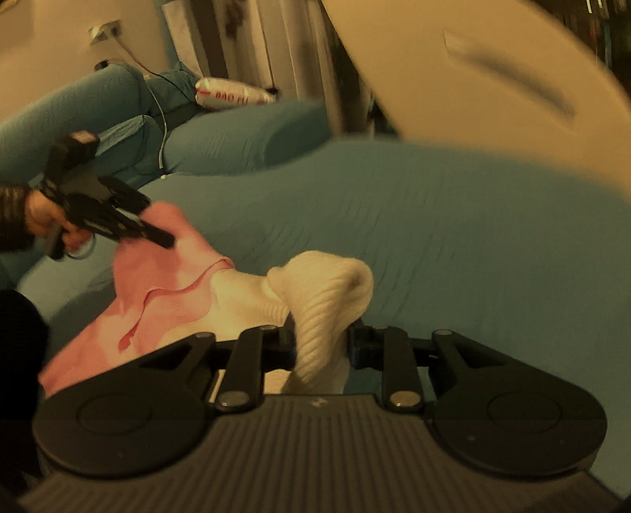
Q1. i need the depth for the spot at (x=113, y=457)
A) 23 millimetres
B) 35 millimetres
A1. B) 35 millimetres

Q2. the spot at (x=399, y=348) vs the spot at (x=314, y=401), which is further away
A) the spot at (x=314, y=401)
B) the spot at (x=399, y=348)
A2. B) the spot at (x=399, y=348)

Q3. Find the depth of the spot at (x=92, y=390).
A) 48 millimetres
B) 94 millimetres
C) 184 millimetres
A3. A) 48 millimetres

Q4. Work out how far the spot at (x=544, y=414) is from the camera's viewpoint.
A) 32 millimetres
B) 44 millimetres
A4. B) 44 millimetres

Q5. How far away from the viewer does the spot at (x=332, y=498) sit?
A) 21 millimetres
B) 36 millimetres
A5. B) 36 millimetres

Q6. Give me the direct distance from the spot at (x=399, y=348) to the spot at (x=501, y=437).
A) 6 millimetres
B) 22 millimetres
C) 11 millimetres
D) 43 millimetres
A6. D) 43 millimetres

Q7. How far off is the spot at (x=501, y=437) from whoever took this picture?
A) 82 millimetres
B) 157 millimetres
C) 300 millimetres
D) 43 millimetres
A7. D) 43 millimetres

